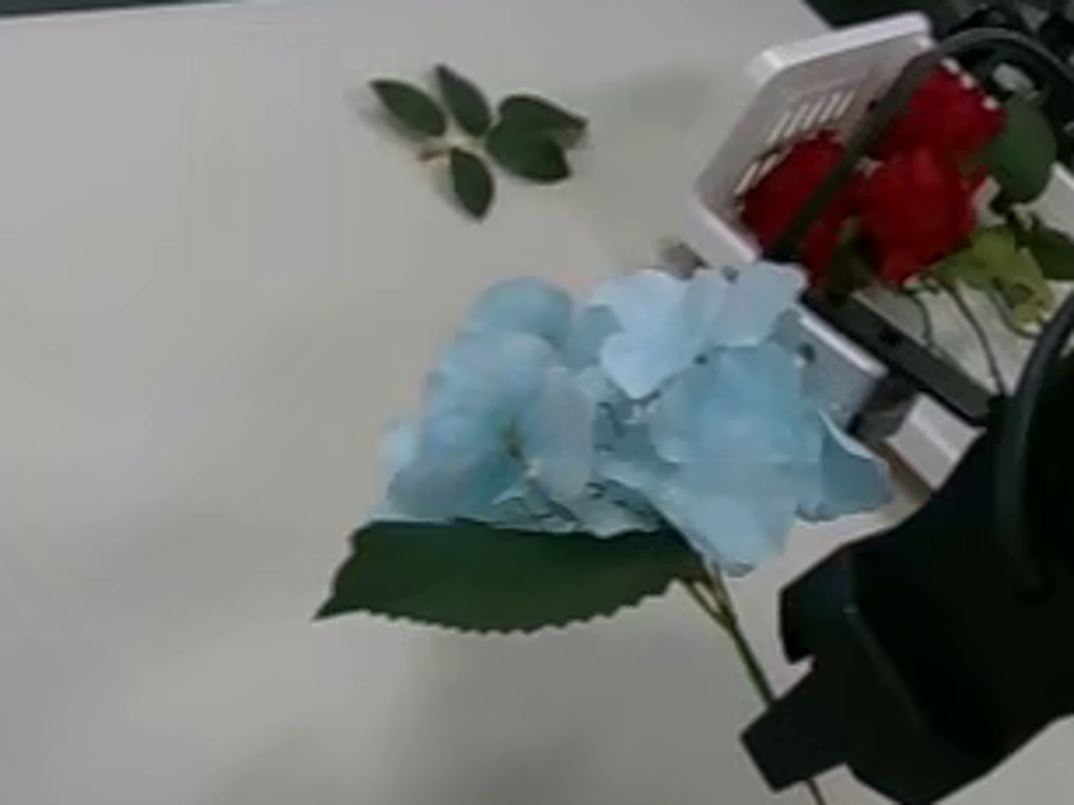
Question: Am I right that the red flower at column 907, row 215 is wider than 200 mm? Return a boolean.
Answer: False

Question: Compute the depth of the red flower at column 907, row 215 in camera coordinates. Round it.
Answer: The camera is 80 cm from the red flower at column 907, row 215.

